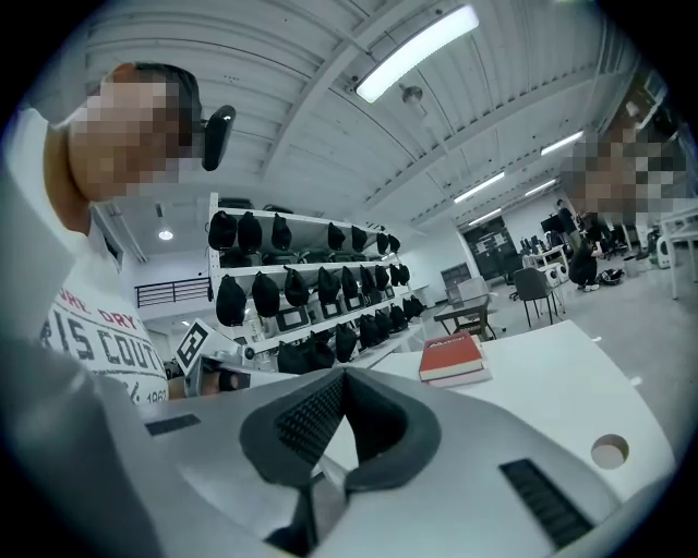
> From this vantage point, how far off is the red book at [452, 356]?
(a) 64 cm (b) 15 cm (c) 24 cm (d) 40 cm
d
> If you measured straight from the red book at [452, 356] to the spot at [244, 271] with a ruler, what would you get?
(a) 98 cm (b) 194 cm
a
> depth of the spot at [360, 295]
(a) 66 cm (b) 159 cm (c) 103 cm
b
